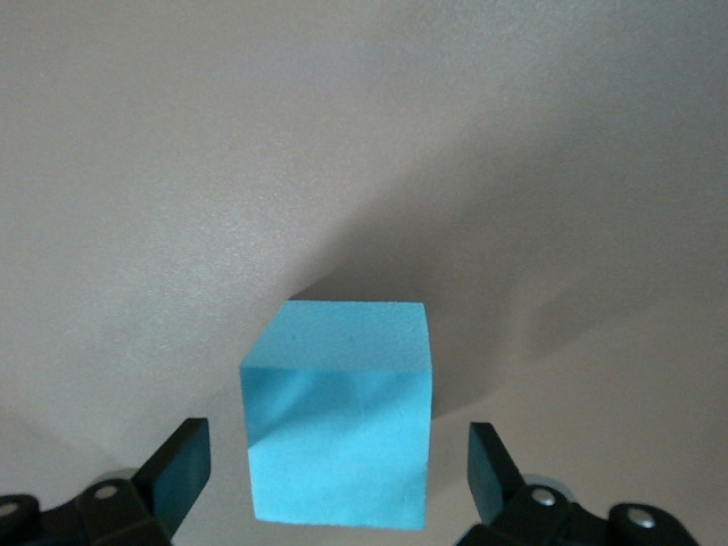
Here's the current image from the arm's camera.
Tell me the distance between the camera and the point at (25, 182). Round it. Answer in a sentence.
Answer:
The distance between the lens and the point at (25, 182) is 18 cm.
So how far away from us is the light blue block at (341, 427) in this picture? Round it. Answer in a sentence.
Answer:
The camera sees the light blue block at (341, 427) at a depth of 14 cm.
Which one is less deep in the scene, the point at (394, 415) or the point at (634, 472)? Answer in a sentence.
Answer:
Checking the point at (394, 415) against the point at (634, 472), the one with less depth is the point at (394, 415).
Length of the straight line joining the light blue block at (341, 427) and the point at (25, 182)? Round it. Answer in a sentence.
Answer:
The light blue block at (341, 427) and the point at (25, 182) are 17 cm apart.
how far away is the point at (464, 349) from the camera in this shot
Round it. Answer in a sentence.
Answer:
The distance between the lens and the point at (464, 349) is 19 cm.
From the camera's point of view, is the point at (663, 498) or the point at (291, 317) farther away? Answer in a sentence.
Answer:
Of the point at (291, 317) and the point at (663, 498), the one sitting further away is the point at (663, 498).
